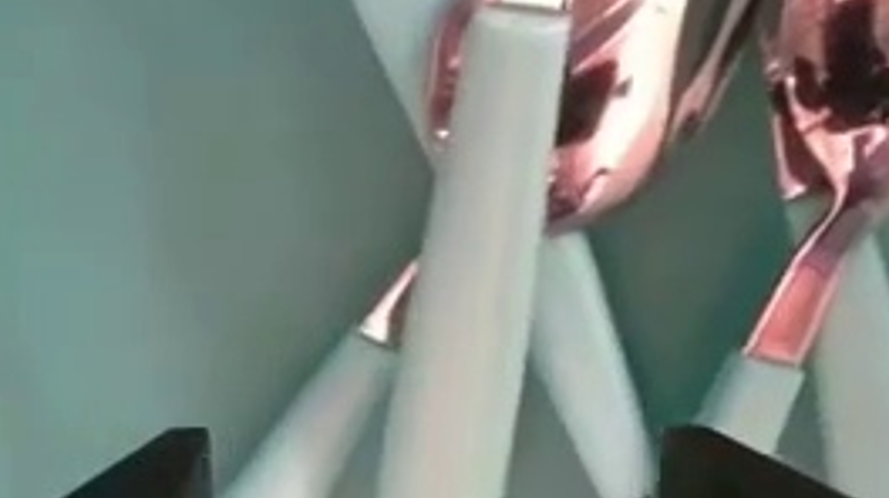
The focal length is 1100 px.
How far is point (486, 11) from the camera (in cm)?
11.5
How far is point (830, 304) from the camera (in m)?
0.154
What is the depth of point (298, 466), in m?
0.179
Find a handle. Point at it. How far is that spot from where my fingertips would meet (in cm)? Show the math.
Where the fingertips would meet: pixel (466, 488), depth ≈ 10.9 cm
Handle: pixel (473, 307), depth ≈ 14.1 cm
Forward = object depth - fingertip depth = 14.1 - 10.9 = 3.2 cm
Right of the fingertips ≈ 0.4 cm
Down from the fingertips ≈ -1.8 cm
Straight-line distance = √(forward² + right² + down²) = √(3.2² + 0.4² + (-1.8)²) = 3.7 cm
